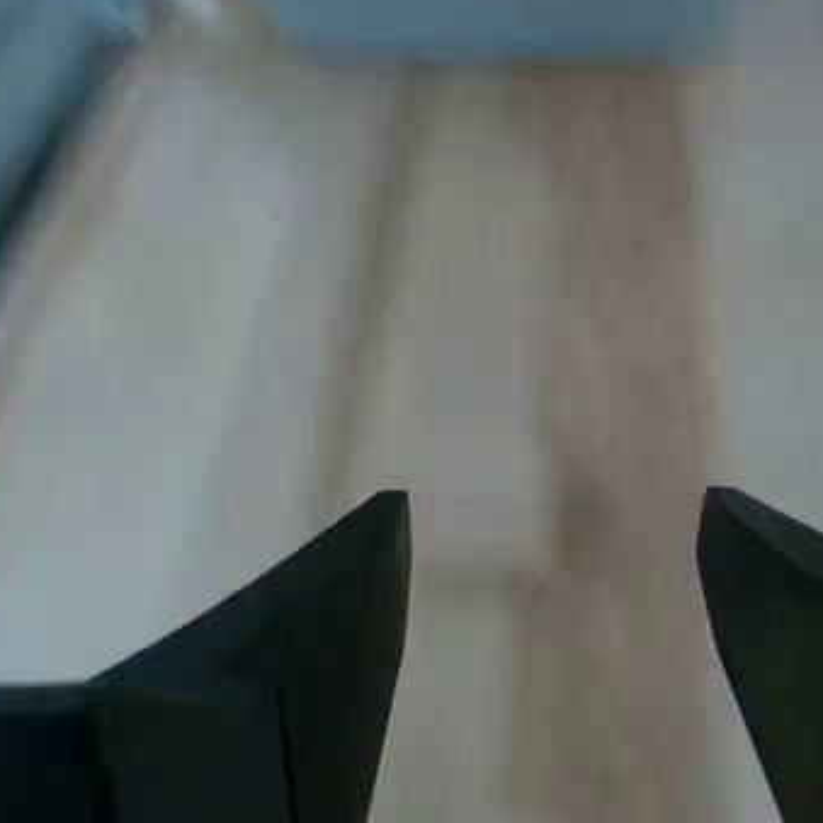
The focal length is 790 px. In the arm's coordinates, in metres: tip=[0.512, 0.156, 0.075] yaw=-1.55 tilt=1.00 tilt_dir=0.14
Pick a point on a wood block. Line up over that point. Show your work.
Wood block: at (486, 528)
Where the gripper would land: (599, 674)
Error right in the picture ~ -0.022 m
Error up in the picture ~ 0.033 m
Picture right, in the arm's axes = (cos(yaw), sin(yaw)) = (cos(-1.55), sin(-1.55)) = (0.021, -1.000)
Picture up, in the arm's axes = (-sin(yaw), cos(yaw)) = (1.000, 0.021)
Move = error right * picture right + error up * picture up = -0.022 * (0.021, -1.000) + 0.033 * (1.000, 0.021) = (0.033, 0.023) m
Target = tip + move = (0.512, 0.156) + (0.033, 0.023) = (0.545, 0.179) m
Length of the move = sqrt(0.033**2 + 0.023**2) = 0.040 m
Lined up to begin with (within 0.02 m)? 0.040 >= 0.02, so no
